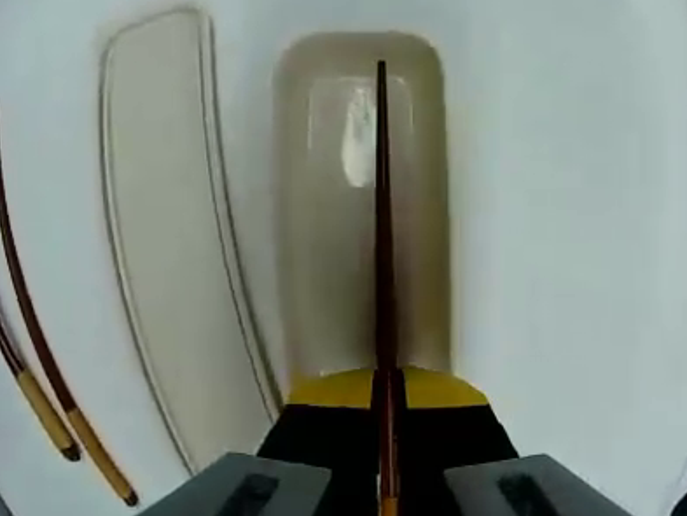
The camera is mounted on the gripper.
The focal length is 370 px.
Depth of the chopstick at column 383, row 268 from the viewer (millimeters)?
around 125mm

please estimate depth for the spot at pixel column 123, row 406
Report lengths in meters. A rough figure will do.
around 0.14m

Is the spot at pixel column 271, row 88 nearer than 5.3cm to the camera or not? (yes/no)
no

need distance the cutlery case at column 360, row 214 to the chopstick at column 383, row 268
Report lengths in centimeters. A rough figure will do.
around 2cm

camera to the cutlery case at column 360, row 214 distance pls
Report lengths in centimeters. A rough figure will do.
around 13cm

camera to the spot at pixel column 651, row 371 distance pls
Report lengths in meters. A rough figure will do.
around 0.14m

